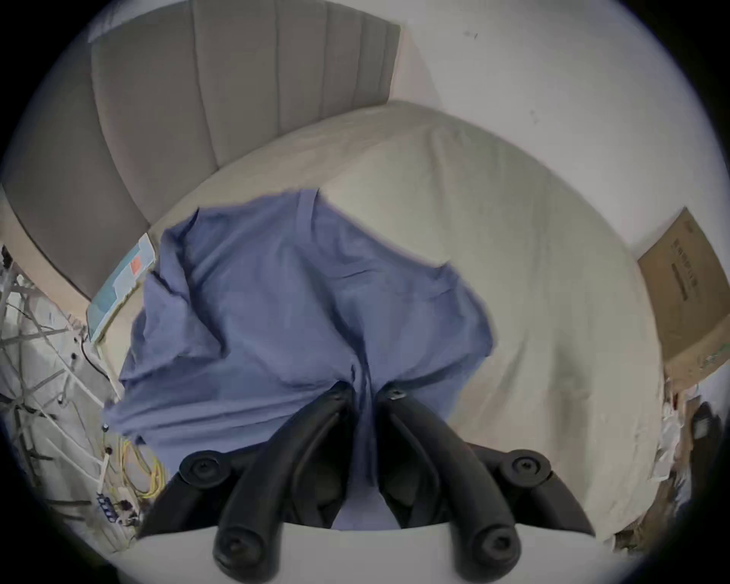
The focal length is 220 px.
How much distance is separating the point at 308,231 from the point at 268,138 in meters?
0.332

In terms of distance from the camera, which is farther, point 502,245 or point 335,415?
point 502,245

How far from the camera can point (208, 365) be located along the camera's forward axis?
149mm

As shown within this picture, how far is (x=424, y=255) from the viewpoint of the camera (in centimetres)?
24.0

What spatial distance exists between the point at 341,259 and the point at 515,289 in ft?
0.726

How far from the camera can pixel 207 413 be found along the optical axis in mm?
127

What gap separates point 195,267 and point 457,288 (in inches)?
11.04

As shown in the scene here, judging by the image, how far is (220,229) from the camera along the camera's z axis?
0.213m

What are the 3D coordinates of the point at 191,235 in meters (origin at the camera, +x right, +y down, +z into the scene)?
(-0.216, -0.071, 0.205)

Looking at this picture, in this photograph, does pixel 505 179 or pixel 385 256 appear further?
pixel 505 179

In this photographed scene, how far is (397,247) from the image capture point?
24.0 cm

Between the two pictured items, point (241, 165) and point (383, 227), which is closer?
point (383, 227)

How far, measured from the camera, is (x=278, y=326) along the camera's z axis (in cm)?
17.1

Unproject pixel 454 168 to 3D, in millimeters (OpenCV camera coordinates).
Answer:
(184, -256, 373)

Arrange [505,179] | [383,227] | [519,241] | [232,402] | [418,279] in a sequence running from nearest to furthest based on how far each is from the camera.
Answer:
[232,402]
[418,279]
[383,227]
[519,241]
[505,179]

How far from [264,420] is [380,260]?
180 mm

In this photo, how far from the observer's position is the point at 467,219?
28.8 centimetres

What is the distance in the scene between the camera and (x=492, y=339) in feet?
0.655

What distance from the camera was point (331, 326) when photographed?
17.5 centimetres

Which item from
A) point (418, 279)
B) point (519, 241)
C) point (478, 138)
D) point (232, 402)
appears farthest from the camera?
point (478, 138)

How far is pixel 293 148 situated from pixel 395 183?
0.216 m

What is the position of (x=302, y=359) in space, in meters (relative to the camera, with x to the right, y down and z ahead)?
(-0.049, 0.052, 0.159)

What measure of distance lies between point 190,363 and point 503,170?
71.2 centimetres
